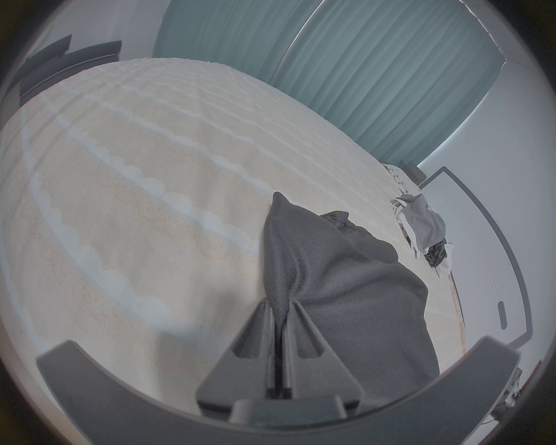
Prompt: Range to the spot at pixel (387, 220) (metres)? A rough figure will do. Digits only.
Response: 0.33

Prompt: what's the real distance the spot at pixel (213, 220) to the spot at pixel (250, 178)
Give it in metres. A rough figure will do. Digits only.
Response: 0.07

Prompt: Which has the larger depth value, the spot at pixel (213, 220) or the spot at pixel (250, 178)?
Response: spot at pixel (250, 178)

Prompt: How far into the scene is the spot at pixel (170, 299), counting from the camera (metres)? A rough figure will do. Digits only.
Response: 0.07

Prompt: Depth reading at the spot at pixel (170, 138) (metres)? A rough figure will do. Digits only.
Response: 0.14

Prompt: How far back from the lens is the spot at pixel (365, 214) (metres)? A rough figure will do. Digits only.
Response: 0.28

